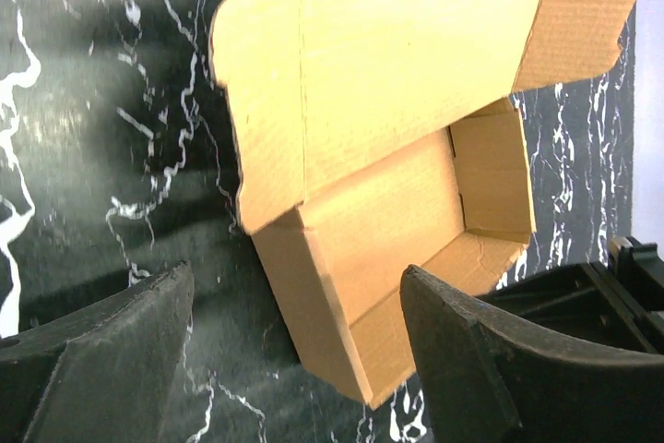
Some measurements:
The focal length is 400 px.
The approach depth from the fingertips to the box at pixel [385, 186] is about 3.9 inches.
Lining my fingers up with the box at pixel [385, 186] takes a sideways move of 2.2 inches right.
